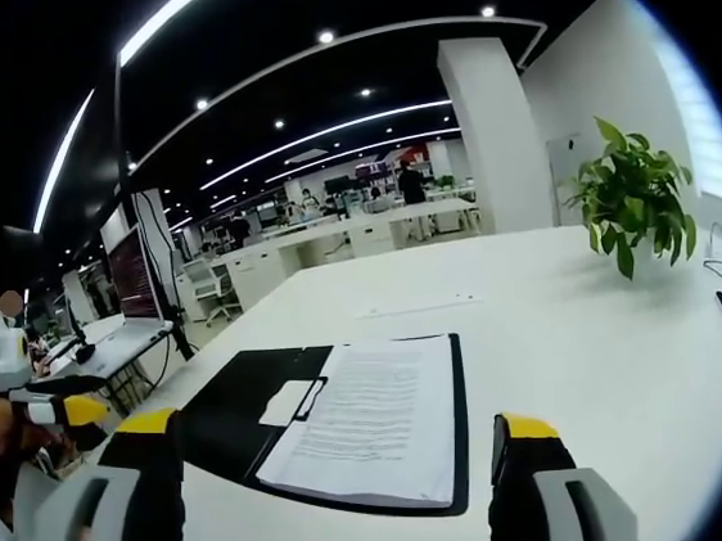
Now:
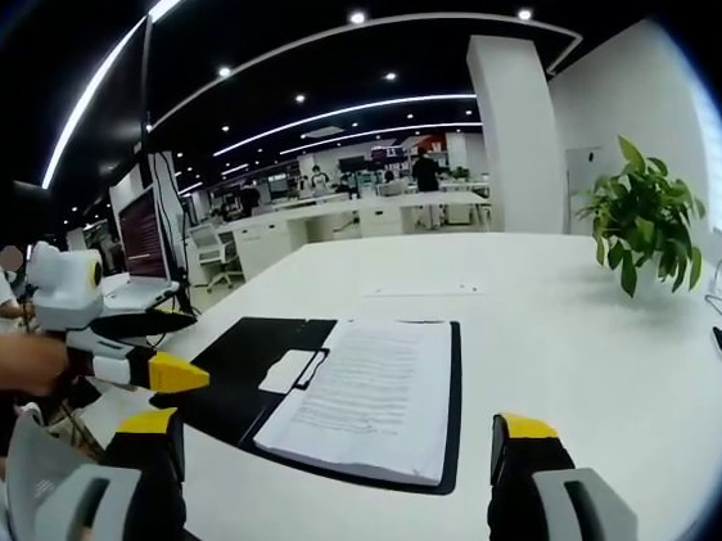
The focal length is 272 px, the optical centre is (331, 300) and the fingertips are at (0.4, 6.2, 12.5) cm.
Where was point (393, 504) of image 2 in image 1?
[402, 531]
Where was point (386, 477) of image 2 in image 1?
[393, 504]
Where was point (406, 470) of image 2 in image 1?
[414, 496]
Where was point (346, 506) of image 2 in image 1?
[352, 537]
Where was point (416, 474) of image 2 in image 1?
[425, 498]
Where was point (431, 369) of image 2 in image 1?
[432, 387]
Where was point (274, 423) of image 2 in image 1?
[275, 458]
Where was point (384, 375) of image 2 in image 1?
[385, 398]
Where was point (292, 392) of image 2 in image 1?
[292, 424]
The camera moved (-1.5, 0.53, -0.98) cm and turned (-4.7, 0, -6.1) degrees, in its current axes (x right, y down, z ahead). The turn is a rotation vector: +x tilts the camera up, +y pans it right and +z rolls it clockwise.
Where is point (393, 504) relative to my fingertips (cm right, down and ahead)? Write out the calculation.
Same point in image 1: (402, 531)
Lens distortion: too large to triangulate
Depth by eye ≈ 19.6 cm
Right of the camera ≈ 5.8 cm
Down from the camera ≈ 19.0 cm
From the fingertips = (right, down, depth) - fingertips = (5.8, 19.0, 19.6) - (0.4, 6.2, 12.5) = (5.4, 12.8, 7.1) cm
Between the fingers? no
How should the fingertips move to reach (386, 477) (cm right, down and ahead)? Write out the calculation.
Same point in image 1: (393, 504)
Lens distortion: noticeable, but triangulation still works here
Corrected for the turn = (393, 504) rotated by (4.7, 0, 6.1) degrees = (370, 476)
Parallax in x = 370 - 386 = -16 px
Pixels from centre = 370 - 331 = 39 px
Depth = (focal length * move right - pixels from centre * move ahead) / parallax = (272 * (-1.5) - 39 * (-0.98)) / (-16) = (-408 - (-38.22)) / (-16) = -369.78 / (-16) = 23.1 cm
Right of the camera ≈ 5.5 cm
Down from the camera ≈ 18.0 cm
From the fingertips = (right, down, depth) - fingertips = (5.5, 18.0, 23.1) - (0.4, 6.2, 12.5) = (5.1, 11.8, 10.6) cm
Between the fingers? no
